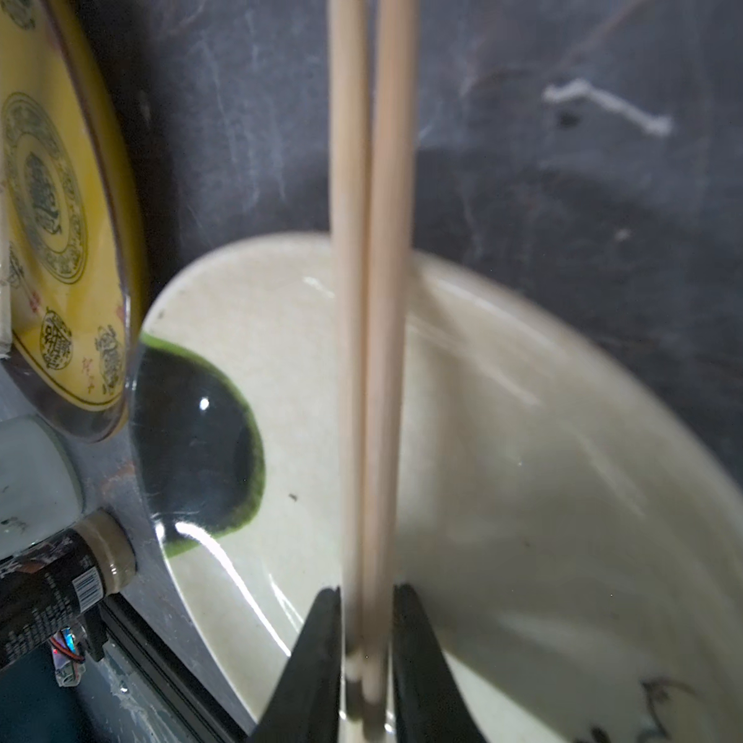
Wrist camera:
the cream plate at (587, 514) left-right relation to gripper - right
